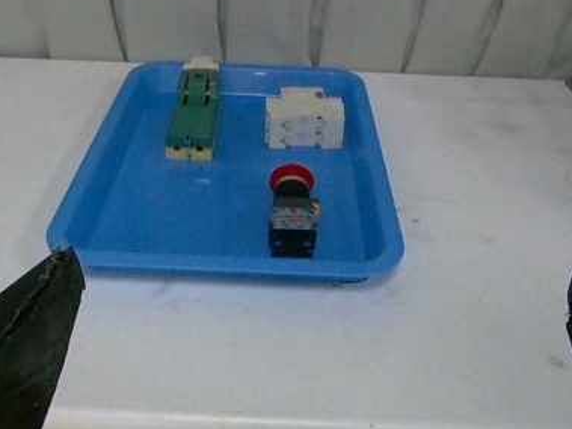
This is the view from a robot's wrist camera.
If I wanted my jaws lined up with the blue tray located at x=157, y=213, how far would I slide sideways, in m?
0.096 m to the left
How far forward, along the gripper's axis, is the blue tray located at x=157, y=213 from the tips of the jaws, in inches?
About 13.0 in
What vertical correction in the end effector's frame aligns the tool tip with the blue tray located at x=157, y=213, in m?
0.248 m down
